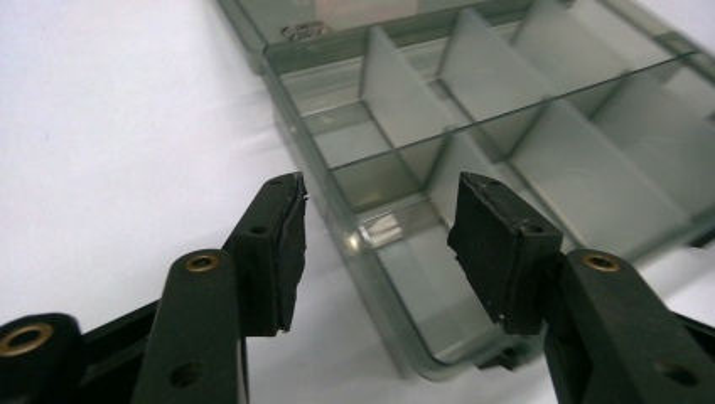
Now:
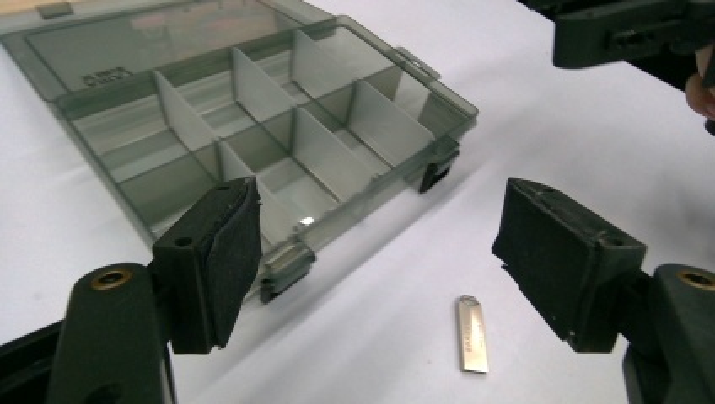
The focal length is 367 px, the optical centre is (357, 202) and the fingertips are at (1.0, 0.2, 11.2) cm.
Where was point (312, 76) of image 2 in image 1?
[544, 58]
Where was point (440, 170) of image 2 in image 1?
out of view
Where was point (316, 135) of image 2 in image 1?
[569, 140]
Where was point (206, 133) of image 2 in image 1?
[430, 116]
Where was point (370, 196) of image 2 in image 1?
[649, 250]
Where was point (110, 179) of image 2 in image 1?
[319, 156]
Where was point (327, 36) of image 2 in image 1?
[571, 5]
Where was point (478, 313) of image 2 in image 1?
out of view
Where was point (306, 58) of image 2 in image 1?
[542, 32]
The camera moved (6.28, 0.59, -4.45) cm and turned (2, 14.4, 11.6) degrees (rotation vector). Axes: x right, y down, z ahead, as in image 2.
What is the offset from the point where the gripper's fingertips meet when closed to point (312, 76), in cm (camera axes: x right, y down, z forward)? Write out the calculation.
In image 1: (544, 58)
Lens distortion: small
Corrected for the turn = (544, 58) rotated by (-2, -14.4, -11.6) degrees = (410, 61)
Disparity in x = 410 - 312 = 98 px
Pixels from centre = 410 - 357 = 53 px
Depth = (focal length · move right - pixels from centre · move ahead) / disparity = (367 · 6.28 - 53 · (-4.45)) / 98 = (2304.76 - (-235.85)) / 98 = 2540.61 / 98 = 25.9 cm
Right of the camera = (x - centre x) · depth / focal length = (312 - 357) · 25.9 / 367 = -3.2 cm
Down from the camera = (y - centre y) · depth / focal length = (76 - 202) · 25.9 / 367 = -8.9 cm
From the fingertips = (right, down, depth) - fingertips = (-3.2, -8.9, 25.9) - (1.0, 0.2, 11.2) = (-4.2, -9.1, 14.7) cm
Between the fingers? no
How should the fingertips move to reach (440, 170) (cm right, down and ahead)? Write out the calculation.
In image 1: out of view, so can't triangulate
Estimated depth ≈ 22.2 cm
Right of the camera = (x - centre x) · depth / focal length = (440 - 357) · 22.2 / 367 = 5.0 cm
Down from the camera = (y - centre y) · depth / focal length = (170 - 202) · 22.2 / 367 = -1.9 cm
From the fingertips = (right, down, depth) - fingertips = (5.0, -1.9, 22.2) - (1.0, 0.2, 11.2) = (4.0, -2.1, 11.0) cm
Between the fingers? no
